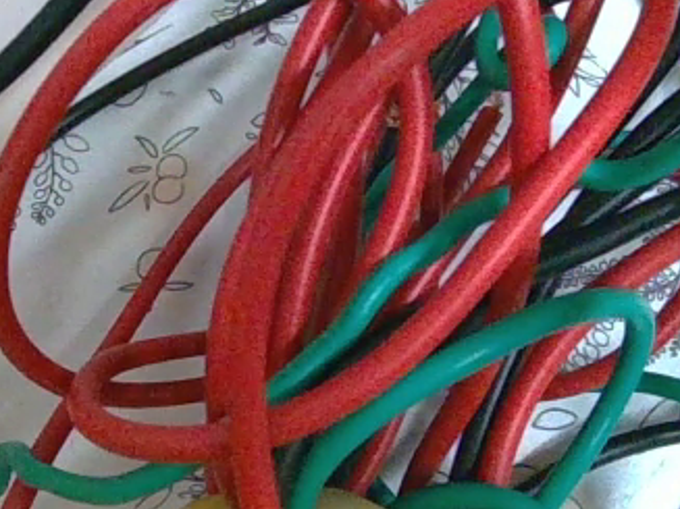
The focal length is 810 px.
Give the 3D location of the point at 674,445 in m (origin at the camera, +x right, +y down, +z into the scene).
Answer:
(0.048, 0.027, 0.121)

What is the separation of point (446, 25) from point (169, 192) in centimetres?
7.5

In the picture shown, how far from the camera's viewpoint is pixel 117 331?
116 millimetres

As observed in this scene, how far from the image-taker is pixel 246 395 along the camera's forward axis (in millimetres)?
67

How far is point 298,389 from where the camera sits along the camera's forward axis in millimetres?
78

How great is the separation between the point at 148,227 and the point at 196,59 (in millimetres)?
31

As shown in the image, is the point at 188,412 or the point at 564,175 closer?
the point at 564,175

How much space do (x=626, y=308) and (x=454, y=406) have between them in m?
0.02

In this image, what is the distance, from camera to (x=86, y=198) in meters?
0.13

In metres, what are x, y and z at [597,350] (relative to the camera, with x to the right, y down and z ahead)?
(0.037, 0.014, 0.122)

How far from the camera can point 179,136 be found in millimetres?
133

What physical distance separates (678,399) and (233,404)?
77 millimetres

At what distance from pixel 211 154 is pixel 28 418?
0.05 metres

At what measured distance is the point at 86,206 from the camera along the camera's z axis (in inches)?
5.07

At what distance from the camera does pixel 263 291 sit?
0.07 metres

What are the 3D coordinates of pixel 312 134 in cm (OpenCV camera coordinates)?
(-0.2, -1.0, 6.6)

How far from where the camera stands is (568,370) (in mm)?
119

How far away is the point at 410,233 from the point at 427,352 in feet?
0.06

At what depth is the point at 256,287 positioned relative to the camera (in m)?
0.07

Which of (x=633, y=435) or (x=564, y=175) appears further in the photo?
(x=633, y=435)
